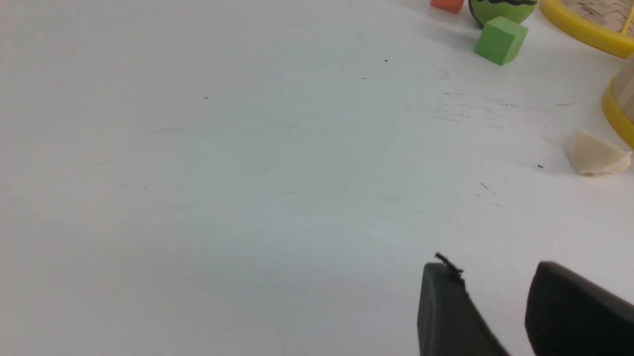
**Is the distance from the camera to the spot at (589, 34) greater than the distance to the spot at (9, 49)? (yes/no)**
yes

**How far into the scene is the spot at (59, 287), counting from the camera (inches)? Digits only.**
8.6

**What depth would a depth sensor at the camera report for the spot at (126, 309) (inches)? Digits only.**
8.4

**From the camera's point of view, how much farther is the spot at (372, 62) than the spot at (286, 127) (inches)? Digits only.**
3.8

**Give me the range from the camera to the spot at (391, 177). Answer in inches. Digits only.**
12.3

